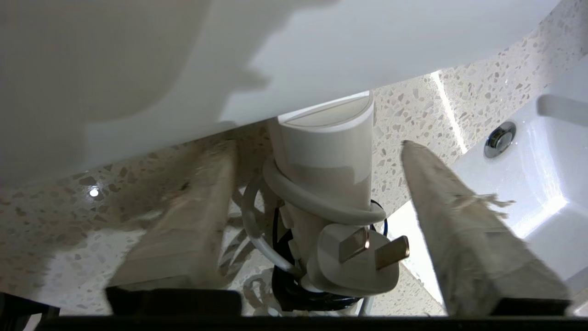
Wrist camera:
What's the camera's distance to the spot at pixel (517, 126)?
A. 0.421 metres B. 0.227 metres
A.
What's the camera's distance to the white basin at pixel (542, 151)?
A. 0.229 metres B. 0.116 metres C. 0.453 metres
C.
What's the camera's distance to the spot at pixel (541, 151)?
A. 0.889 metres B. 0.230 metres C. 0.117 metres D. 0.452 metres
D.
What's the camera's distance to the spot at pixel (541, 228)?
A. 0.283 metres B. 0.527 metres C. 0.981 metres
B.
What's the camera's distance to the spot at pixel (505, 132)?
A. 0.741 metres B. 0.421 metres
B.
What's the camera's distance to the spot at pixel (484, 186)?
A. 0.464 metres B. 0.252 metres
A.
